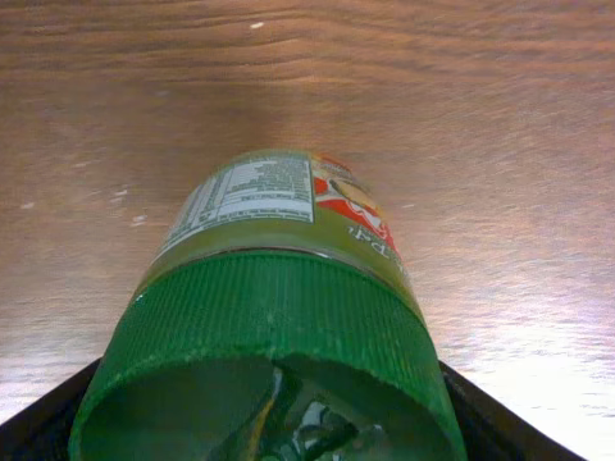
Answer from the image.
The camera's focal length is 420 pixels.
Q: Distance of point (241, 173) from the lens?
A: Approximately 10.0 cm
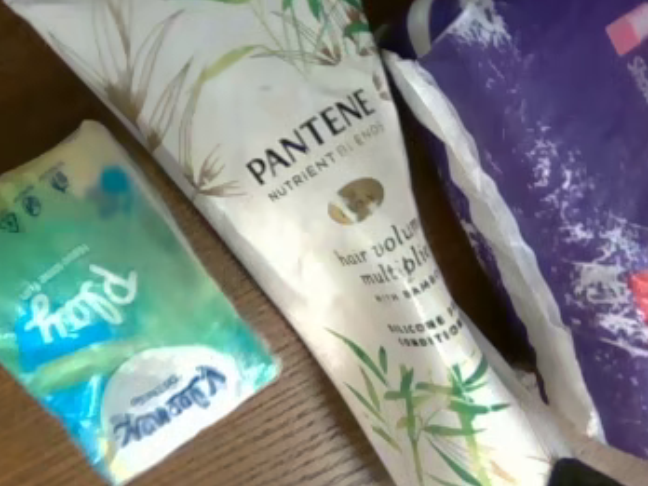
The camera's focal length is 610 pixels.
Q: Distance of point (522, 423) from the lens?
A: Approximately 16.8 cm
